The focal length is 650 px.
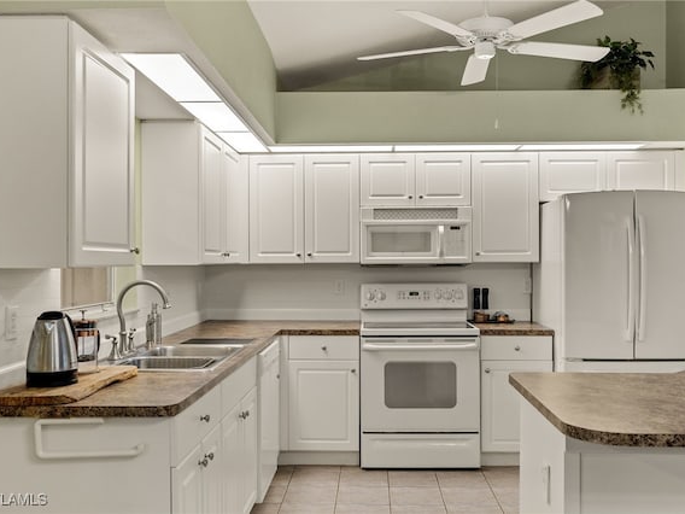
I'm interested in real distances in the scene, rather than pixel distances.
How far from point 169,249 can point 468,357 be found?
1.97 metres

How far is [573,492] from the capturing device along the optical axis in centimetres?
181

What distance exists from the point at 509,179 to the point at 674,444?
302cm

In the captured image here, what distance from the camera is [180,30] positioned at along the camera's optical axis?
213 cm

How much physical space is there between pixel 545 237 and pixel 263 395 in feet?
7.14

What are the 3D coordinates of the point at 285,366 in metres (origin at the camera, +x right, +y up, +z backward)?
(-0.37, -0.71, -4.20)

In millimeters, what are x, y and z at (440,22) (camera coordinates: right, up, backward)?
(405, 965, -2652)

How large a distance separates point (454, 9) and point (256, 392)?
2.53 m

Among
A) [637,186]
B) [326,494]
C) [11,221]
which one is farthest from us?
[637,186]

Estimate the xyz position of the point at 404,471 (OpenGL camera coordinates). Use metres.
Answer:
(0.40, -1.37, -4.13)

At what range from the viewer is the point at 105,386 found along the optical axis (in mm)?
2248

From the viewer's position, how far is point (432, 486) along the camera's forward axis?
3840mm

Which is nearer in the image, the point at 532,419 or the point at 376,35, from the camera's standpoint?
the point at 532,419

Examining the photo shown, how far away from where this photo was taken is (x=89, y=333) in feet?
8.06

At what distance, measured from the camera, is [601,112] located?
425 centimetres

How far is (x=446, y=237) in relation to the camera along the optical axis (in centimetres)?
443

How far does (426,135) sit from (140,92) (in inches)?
78.5

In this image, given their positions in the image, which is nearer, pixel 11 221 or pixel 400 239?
pixel 11 221

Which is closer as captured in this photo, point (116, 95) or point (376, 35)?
point (116, 95)

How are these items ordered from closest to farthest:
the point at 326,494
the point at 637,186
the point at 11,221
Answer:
the point at 11,221 < the point at 326,494 < the point at 637,186

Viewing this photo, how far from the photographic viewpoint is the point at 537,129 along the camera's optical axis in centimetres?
428

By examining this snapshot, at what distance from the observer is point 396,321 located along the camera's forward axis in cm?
470

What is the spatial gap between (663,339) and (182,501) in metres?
3.01
